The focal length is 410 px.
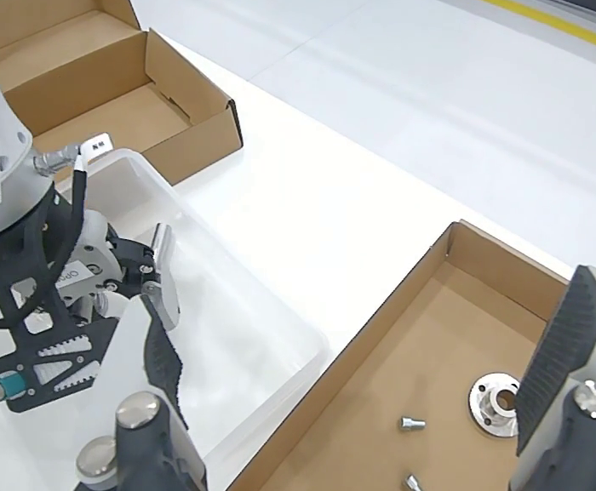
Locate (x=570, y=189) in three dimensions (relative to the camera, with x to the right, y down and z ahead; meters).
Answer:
(0.714, -0.146, 0.961)

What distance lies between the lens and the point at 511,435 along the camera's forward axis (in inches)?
12.20

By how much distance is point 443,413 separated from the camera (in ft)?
1.087

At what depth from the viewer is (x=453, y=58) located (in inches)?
49.65

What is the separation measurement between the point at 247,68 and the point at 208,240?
1.071 metres

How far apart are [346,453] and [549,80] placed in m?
1.315

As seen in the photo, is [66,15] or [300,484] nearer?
[300,484]

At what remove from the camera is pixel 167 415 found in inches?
3.34

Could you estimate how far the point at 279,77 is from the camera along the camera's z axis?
132.1 centimetres

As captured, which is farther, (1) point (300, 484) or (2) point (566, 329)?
(1) point (300, 484)

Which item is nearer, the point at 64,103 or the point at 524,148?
the point at 64,103

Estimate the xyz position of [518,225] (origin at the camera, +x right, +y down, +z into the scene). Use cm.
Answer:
(54.5, -4.7, 93.7)

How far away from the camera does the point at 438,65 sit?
1.250 meters

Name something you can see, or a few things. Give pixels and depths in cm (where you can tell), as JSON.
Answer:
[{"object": "flange", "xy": [494, 399], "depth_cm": 32.0}, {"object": "tray", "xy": [231, 248]}, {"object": "bolt", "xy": [410, 425], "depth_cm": 32.8}]

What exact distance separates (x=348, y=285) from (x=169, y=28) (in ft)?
4.814

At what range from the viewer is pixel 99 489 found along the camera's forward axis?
0.266 ft

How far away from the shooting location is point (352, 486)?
12.57 inches

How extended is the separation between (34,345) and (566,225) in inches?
41.31
